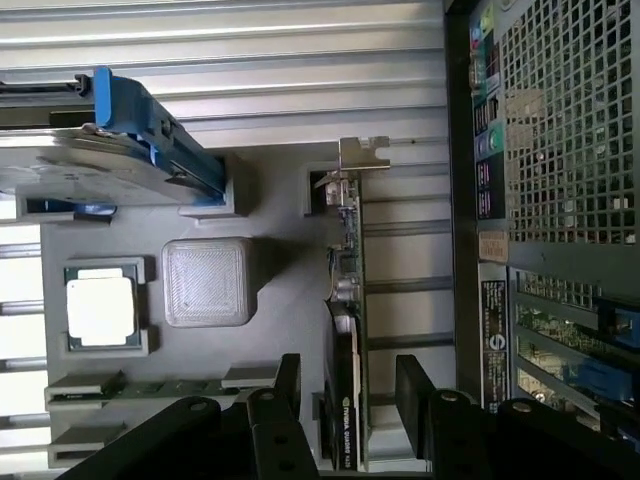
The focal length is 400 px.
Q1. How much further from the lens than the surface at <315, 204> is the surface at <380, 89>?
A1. about 3.6 cm

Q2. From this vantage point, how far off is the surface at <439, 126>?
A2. about 27.0 cm

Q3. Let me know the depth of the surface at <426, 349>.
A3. about 27.2 cm

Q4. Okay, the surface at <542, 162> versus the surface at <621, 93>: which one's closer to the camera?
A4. the surface at <621, 93>

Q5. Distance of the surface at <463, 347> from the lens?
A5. about 25.7 cm

